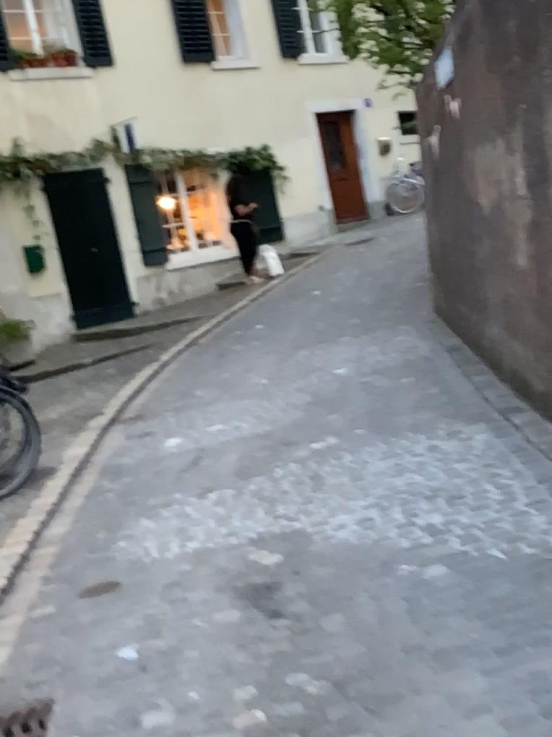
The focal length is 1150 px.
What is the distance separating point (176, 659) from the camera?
3876 mm

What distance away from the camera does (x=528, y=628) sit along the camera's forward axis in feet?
11.6

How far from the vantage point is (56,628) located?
4.46m

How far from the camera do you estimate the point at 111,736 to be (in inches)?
135

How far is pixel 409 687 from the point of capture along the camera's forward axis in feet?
10.8
